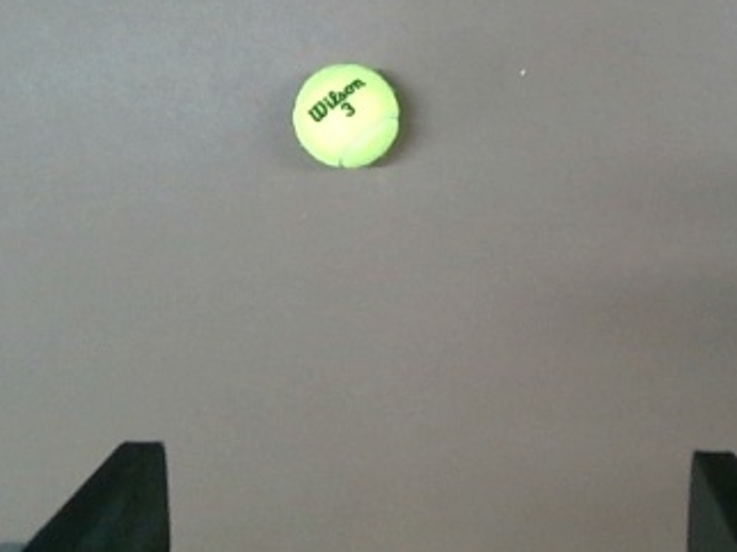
[request] For a 1 inch opening, is the yellow-green tennis ball at <344, 104> narrow enough?
[reply] no
